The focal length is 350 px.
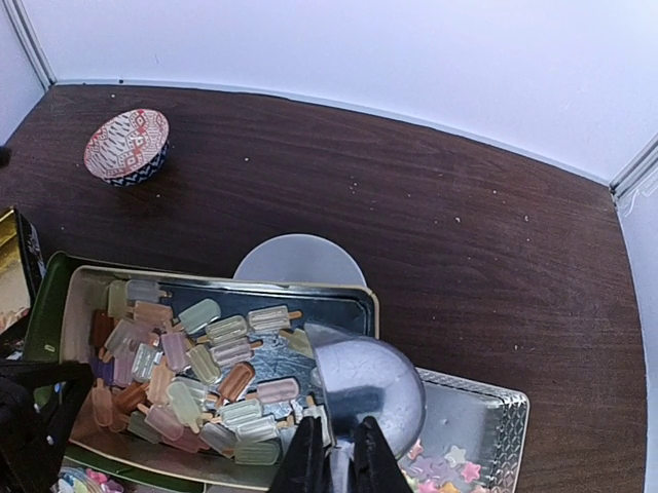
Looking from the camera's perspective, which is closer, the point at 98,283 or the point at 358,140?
the point at 98,283

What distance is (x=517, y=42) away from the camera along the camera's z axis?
1.212 ft

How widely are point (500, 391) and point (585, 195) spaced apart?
0.394m

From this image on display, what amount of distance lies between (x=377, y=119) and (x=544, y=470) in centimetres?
51.2

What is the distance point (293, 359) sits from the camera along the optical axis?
8.08 inches

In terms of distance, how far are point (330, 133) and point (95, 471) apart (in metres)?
0.494

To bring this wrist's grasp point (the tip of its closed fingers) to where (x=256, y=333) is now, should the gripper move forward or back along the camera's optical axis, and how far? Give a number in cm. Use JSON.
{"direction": "forward", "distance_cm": 11.7}

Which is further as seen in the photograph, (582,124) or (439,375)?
(582,124)

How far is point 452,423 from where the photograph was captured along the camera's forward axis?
0.980 feet

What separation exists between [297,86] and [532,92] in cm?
36.1

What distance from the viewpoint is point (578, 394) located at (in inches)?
12.62

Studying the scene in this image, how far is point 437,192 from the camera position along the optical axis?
438mm

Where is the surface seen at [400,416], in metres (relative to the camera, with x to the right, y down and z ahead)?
(0.021, 0.054, 0.100)

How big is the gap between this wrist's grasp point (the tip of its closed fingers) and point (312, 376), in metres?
0.115

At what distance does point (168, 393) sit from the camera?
197 mm

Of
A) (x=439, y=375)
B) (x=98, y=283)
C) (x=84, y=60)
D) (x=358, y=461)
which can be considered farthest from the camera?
(x=84, y=60)

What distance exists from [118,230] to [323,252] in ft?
0.845

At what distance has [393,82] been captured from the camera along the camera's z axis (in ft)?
1.548

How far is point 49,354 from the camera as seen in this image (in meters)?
0.257

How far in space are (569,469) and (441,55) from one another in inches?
21.68

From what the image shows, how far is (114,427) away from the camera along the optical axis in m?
0.186

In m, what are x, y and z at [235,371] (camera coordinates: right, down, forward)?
(-0.061, 0.080, 0.202)

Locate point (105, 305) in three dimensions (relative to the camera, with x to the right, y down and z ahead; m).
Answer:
(-0.165, 0.045, 0.212)

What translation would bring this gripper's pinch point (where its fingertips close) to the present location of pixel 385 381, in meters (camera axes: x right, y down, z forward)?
(0.015, -0.011, 0.012)

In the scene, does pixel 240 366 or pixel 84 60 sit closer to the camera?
pixel 240 366

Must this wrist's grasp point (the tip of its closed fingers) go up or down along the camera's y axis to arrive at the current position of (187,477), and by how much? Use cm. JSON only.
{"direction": "down", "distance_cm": 8.3}

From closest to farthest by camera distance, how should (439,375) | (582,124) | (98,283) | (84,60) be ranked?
(98,283)
(439,375)
(582,124)
(84,60)
